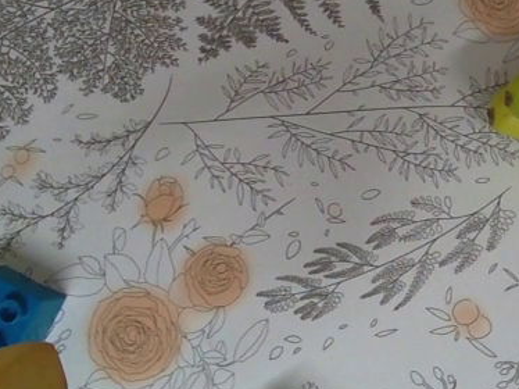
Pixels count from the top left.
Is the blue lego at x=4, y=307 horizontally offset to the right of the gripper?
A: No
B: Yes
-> A
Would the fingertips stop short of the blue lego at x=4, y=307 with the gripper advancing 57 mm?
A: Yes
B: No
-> A
